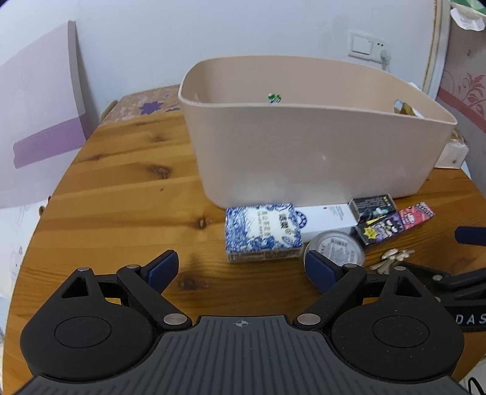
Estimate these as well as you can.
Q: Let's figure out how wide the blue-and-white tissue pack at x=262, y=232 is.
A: The blue-and-white tissue pack at x=262, y=232 has a width of 6.3 cm.
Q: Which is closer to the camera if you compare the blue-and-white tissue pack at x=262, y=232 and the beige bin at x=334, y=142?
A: Comparing how far the blue-and-white tissue pack at x=262, y=232 and the beige bin at x=334, y=142 are from the camera, the nearer is the beige bin.
